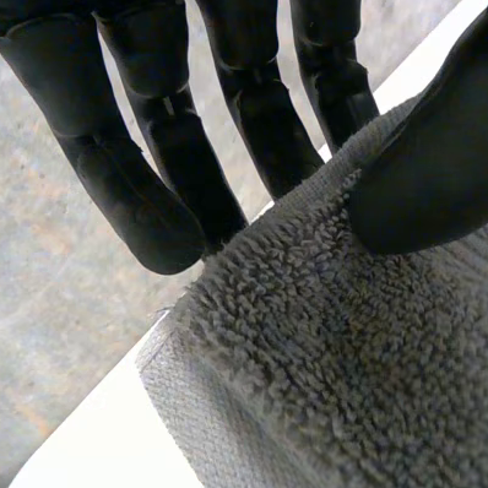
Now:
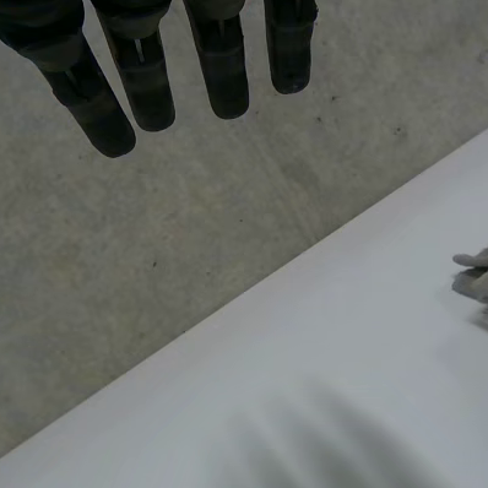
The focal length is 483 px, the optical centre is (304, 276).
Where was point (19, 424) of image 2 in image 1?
[51, 407]
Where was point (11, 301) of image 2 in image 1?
[5, 278]
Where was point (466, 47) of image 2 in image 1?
out of view
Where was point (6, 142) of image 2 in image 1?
out of view
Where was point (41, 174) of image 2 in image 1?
out of view
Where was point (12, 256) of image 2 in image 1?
out of view
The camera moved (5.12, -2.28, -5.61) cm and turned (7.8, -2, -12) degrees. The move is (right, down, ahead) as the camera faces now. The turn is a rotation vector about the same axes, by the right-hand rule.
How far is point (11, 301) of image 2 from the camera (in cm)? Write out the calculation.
Same point in image 1: (5, 278)
Lens distortion: small
Corrected for the turn = (5, 278) rotated by (-7.8, 2, 12) degrees = (27, 283)
Disparity in y = 283 − 301 = -18 px
Pixels from centre = 283 − 276 = 7 px
Depth = (focal length × move down − pixels from centre × move ahead) ÷ disparity = (483 × (-2.28) − 7 × (-5.61)) ÷ (-18) = (-1101.24 − (-39.27)) ÷ (-18) = -1061.97 ÷ (-18) = 59.0 cm
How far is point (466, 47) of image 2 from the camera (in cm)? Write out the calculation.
Same point in image 1: out of view, so can't triangulate
Estimated depth ≈ 78.1 cm
